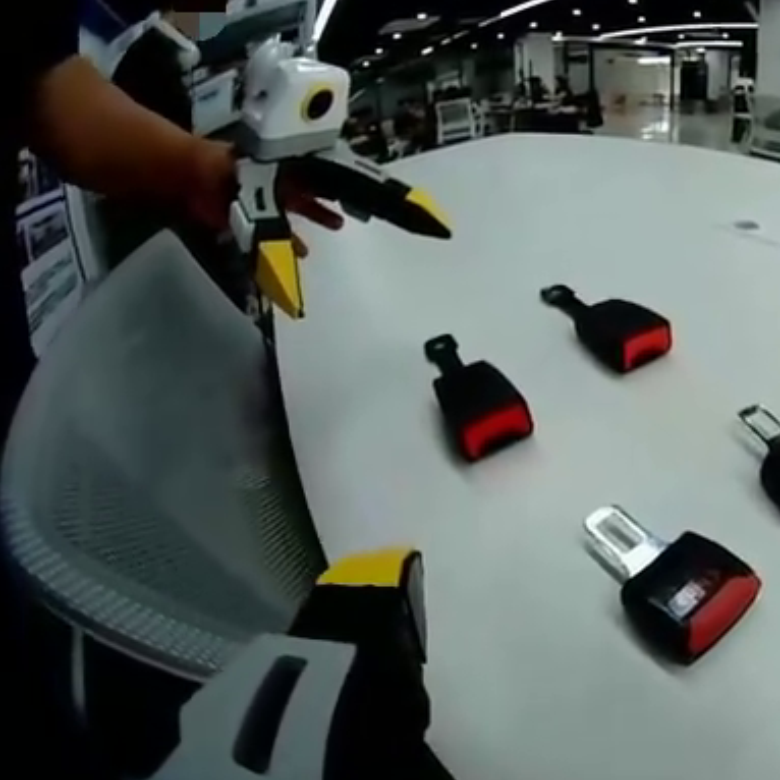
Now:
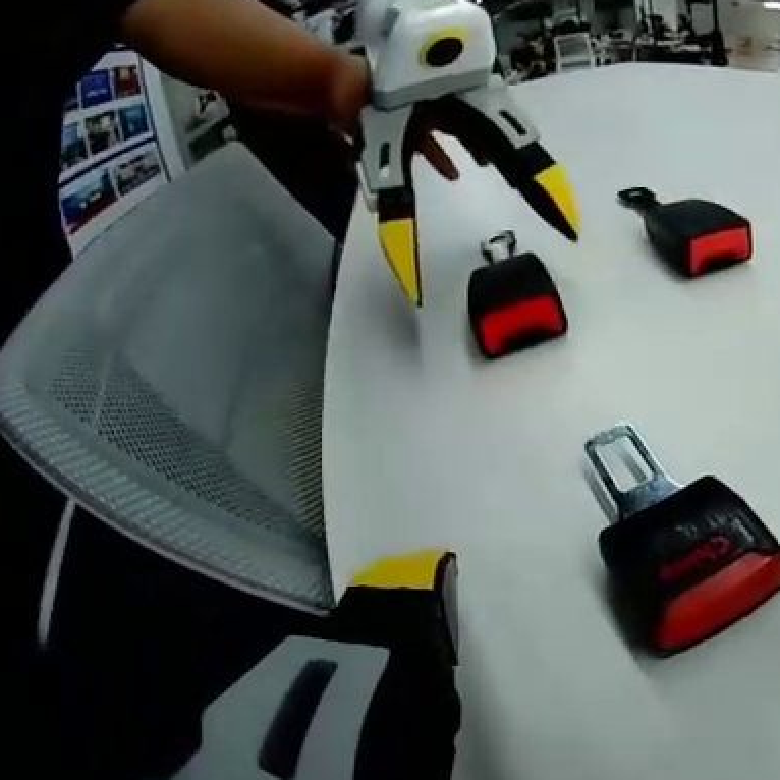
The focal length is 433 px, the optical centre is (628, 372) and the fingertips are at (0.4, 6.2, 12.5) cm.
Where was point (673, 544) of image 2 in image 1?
[678, 581]
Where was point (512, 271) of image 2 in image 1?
[472, 380]
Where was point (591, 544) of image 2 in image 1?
[611, 596]
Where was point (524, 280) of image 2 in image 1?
[487, 388]
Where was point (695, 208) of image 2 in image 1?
[618, 309]
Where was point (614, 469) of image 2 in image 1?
[609, 539]
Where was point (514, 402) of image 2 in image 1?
[505, 498]
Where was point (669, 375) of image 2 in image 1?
[626, 459]
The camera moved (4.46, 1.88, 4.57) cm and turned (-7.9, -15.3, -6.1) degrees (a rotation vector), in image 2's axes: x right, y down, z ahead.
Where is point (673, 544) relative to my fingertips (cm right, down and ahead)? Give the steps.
Match in image 1: (678, 581)
Lens distortion: large, but it mostly cancels out here
With the camera's turn undone = (678, 581) rotated by (7.9, 15.3, 6.1) degrees = (775, 532)
Parallax in x = 775 - 673 = 102 px
Pixels from centre = 775 - 628 = 147 px
Depth = (focal length * move right - pixels from centre * move ahead) / parallax = (433 * 4.46 - 147 * 4.57) / 102 = (1931.18 - 671.79) / 102 = 1259.39 / 102 = 12.3 cm
Right of the camera ≈ 1.4 cm
Down from the camera ≈ 5.3 cm
From the fingertips = (right, down, depth) - fingertips = (1.4, 5.3, 12.3) - (0.4, 6.2, 12.5) = (1.0, -0.9, -0.2) cm
Between the fingers? yes
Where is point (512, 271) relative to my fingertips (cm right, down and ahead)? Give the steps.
Match in image 1: (472, 380)
Lens distortion: small
With the camera's turn undone = (472, 380) rotated by (7.9, 15.3, 6.1) degrees = (596, 311)
Parallax in x = 596 - 512 = 84 px
Pixels from centre = 596 - 628 = -32 px
Depth = (focal length * move right - pixels from centre * move ahead) / parallax = (433 * 4.46 - (-32) * 4.57) / 84 = (1931.18 - (-146.24)) / 84 = 2077.42 / 84 = 24.7 cm
Right of the camera ≈ -7.0 cm
Down from the camera ≈ -6.0 cm
From the fingertips = (right, down, depth) - fingertips = (-7.0, -6.0, 24.7) - (0.4, 6.2, 12.5) = (-7.4, -12.2, 12.2) cm
Between the fingers? no
